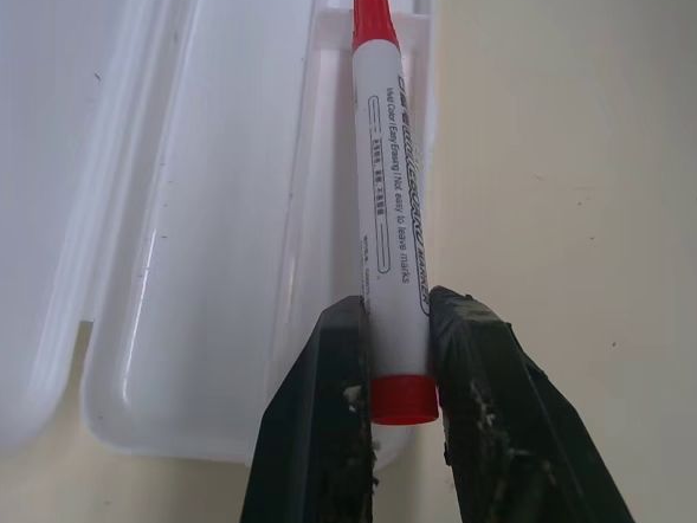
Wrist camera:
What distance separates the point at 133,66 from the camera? Around 6.5 in.
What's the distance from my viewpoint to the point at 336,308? Around 3.5 in.
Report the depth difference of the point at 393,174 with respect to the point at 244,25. Around -2.6 in.
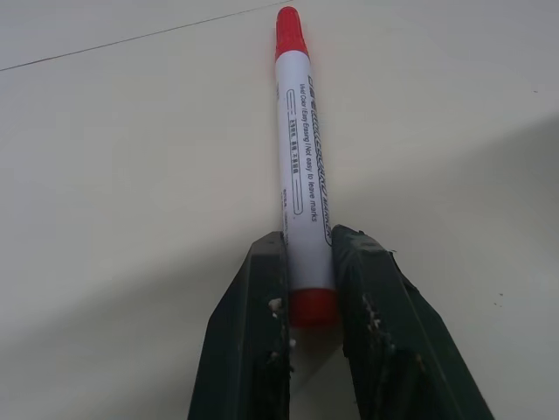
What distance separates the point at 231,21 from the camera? Around 7.1 in.
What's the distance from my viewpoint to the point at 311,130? Around 4.5 in.
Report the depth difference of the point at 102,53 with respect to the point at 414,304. Around 4.3 in.
